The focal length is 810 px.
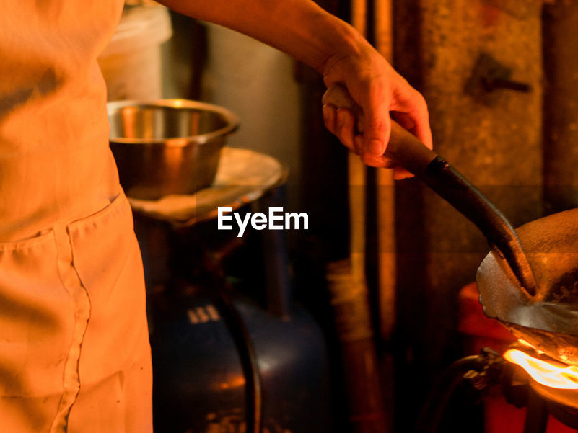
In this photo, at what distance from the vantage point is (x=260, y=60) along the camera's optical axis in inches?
142

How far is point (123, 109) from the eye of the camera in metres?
2.85

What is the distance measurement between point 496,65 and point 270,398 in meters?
1.29

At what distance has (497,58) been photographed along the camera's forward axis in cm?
263

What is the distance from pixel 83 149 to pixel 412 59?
1.60 metres

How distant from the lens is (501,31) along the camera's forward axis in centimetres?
262

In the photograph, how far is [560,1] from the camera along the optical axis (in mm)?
2622

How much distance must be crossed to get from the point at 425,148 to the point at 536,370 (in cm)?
48

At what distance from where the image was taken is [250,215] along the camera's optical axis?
271 cm

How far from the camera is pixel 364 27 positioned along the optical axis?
2.81 metres

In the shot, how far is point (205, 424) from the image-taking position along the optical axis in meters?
2.50

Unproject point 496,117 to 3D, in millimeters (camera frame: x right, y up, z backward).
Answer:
(690, 332, -2660)

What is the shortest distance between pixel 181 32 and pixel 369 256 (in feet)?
4.97

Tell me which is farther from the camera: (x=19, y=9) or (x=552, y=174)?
(x=552, y=174)

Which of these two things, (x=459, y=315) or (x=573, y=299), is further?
(x=459, y=315)

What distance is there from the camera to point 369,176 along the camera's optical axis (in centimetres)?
295

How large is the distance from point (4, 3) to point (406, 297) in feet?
6.49

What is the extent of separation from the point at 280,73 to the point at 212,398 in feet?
5.24

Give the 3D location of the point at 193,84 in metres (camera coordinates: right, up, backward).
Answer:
(-0.45, 0.62, -3.86)

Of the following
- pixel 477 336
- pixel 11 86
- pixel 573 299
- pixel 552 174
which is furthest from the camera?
pixel 552 174

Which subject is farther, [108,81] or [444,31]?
[108,81]

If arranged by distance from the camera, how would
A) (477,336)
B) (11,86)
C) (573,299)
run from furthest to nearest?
(477,336)
(573,299)
(11,86)

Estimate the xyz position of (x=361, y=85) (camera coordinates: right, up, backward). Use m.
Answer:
(0.13, 0.24, -1.48)
